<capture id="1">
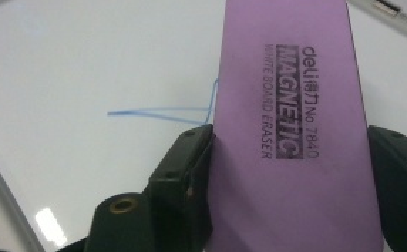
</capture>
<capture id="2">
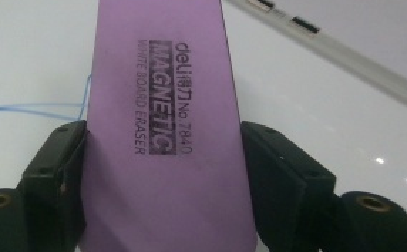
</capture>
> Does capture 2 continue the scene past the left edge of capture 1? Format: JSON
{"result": "no"}
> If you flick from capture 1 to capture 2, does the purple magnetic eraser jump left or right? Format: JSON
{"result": "left"}
